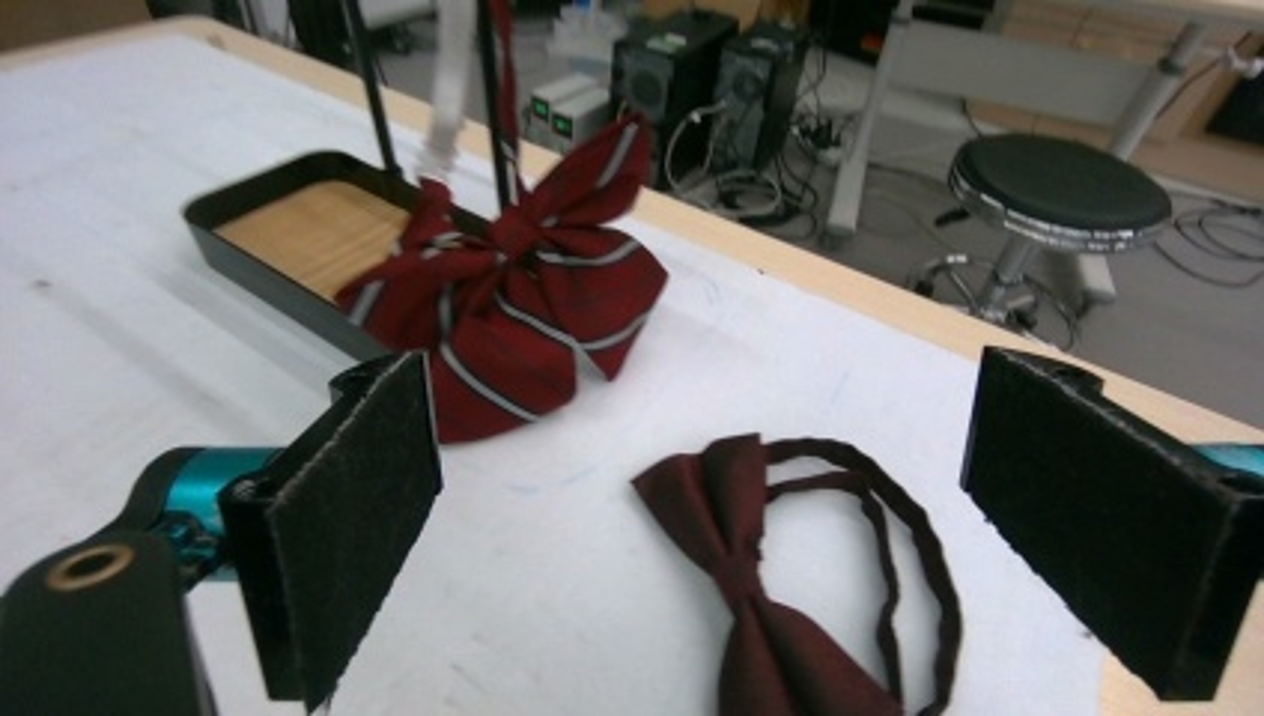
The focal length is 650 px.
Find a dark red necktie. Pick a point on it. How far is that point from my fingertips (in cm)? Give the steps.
Where the fingertips would meet: at (682, 407), depth ≈ 11.2 cm
Dark red necktie: at (523, 296), depth ≈ 25.6 cm
Forward = object depth - fingertip depth = 25.6 - 11.2 = 14.4 cm
Right of the fingertips ≈ -5.1 cm
Down from the fingertips ≈ -3.3 cm
Straight-line distance = √(forward² + right² + down²) = √(14.4² + (-5.1)² + (-3.3)²) = 15.6 cm
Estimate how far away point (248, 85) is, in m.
0.52
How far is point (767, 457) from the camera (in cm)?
27.4
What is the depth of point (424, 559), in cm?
23.8
